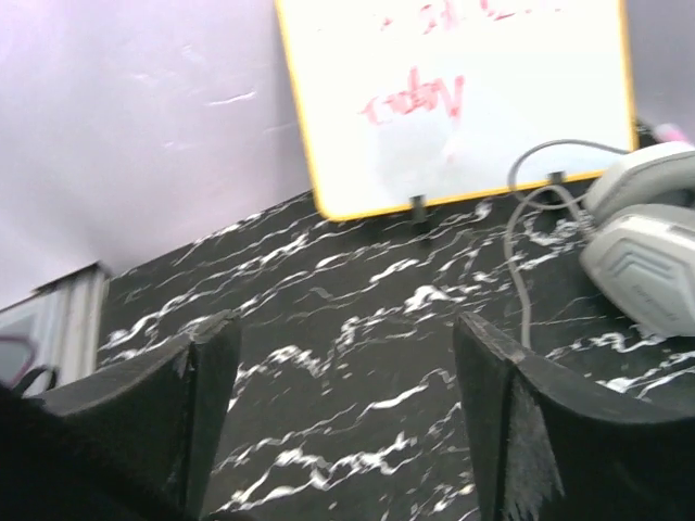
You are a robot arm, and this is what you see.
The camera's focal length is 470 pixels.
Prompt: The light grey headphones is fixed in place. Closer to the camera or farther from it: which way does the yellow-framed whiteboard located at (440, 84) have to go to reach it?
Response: closer

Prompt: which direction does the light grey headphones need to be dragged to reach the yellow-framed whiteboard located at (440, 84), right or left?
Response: left

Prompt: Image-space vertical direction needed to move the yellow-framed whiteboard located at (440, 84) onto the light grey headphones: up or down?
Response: down

